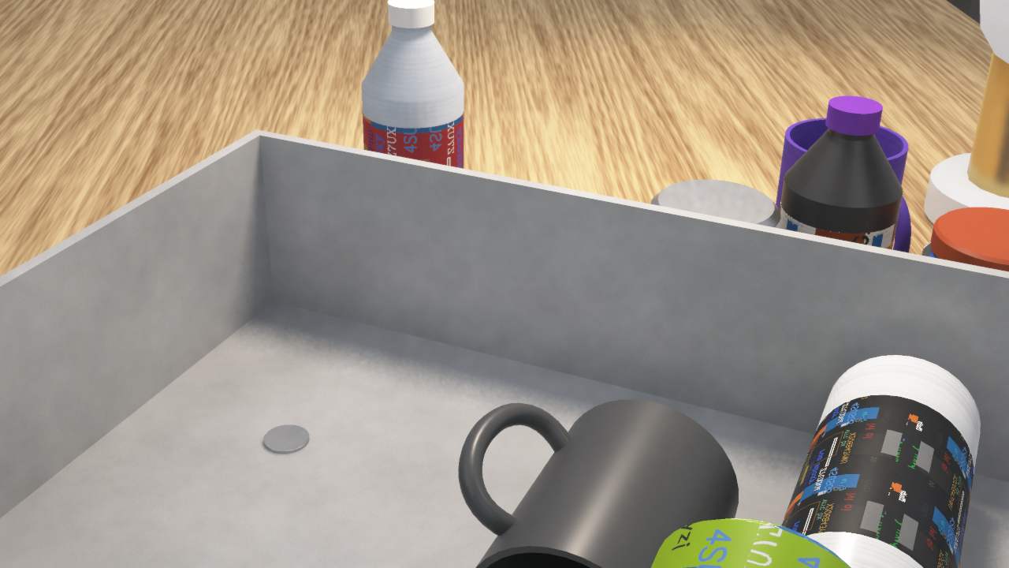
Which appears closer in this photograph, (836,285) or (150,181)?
(836,285)

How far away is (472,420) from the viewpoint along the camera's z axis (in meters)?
0.685

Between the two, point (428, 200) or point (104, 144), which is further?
point (104, 144)

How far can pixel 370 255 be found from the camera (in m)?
0.752

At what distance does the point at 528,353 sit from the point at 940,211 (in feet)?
1.224

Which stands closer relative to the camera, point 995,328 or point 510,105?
point 995,328

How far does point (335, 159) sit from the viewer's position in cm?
73.1

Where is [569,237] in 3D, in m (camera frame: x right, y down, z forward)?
(0.037, -0.026, 0.688)

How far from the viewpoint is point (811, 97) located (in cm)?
118.3

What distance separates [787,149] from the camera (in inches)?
31.67

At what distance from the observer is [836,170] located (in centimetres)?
68.9

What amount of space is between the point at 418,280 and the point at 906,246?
1.008 ft

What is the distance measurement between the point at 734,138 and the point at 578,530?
2.221 feet

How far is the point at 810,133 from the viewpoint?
84.0cm

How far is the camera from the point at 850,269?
627mm

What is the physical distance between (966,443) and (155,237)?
1.426 feet

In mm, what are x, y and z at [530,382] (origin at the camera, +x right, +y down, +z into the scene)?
(16, 58, 721)
